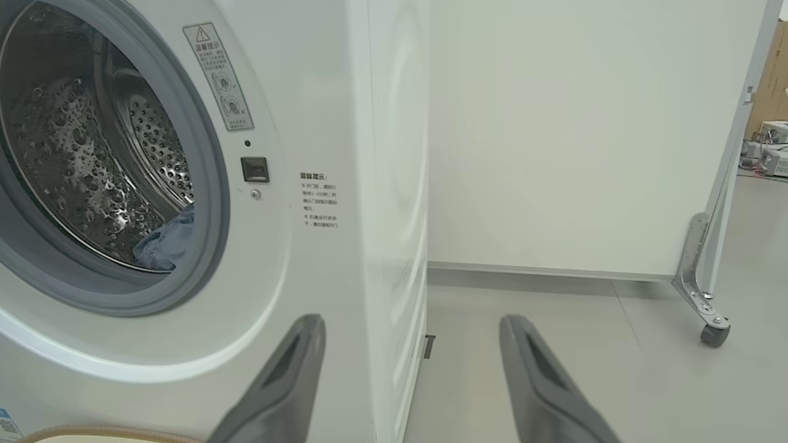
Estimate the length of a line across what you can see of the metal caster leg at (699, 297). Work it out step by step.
Actual span ~ 23.7 cm
Edge pixels: (687, 232), (709, 345)
Span in the image = sqrt((709 - 687)**2 + (345 - 232)**2) = 115 px
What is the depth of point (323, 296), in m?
0.386
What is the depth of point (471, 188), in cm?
96.0
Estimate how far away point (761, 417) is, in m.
0.700
